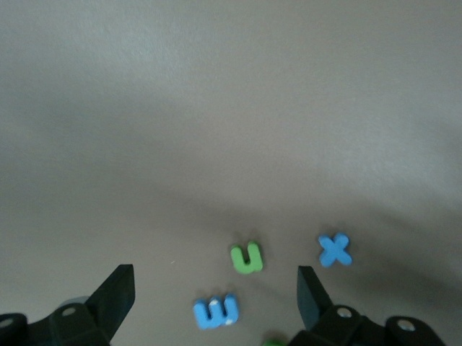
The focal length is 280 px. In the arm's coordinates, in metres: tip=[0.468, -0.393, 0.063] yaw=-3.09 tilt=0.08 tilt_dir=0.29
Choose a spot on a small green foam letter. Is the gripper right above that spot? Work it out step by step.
Small green foam letter: pixel (242, 267)
Going straight down, the gripper lands at: (227, 240)
Offset right in the image ≈ 0.013 m
Offset up in the image ≈ -0.020 m
Image right, in the arm's axes = (cos(yaw), sin(yaw)) = (cos(-3.09), sin(-3.09)) = (-0.999, -0.052)
Image up, in the arm's axes = (-sin(yaw), cos(yaw)) = (0.052, -0.999)
Move = offset right × image right + offset up × image up = 0.013 × (-0.999, -0.052) + (-0.020) × (0.052, -0.999) = (-0.014, 0.019) m
New position = tip + move = (0.468, -0.393) + (-0.014, 0.019) = (0.454, -0.374) m
Length of the move = √((-0.014)² + 0.019²) = 0.024 m
Lined up (within 0.02 m)? 0.024 ≥ 0.02, so no
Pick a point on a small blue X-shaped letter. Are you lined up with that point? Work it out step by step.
Small blue X-shaped letter: pixel (334, 251)
Going straight down, the gripper lands at: (227, 240)
Offset right in the image ≈ 0.086 m
Offset up in the image ≈ -0.005 m
Image right, in the arm's axes = (cos(yaw), sin(yaw)) = (cos(-3.09), sin(-3.09)) = (-0.999, -0.052)
Image up, in the arm's axes = (-sin(yaw), cos(yaw)) = (0.052, -0.999)
Move = offset right × image right + offset up × image up = 0.086 × (-0.999, -0.052) + (-0.005) × (0.052, -0.999) = (-0.086, 0.001) m
New position = tip + move = (0.468, -0.393) + (-0.086, 0.001) = (0.382, -0.392) m
Length of the move = √((-0.086)² + 0.001²) = 0.086 m
Lined up (within 0.02 m)? 0.086 ≥ 0.02, so no
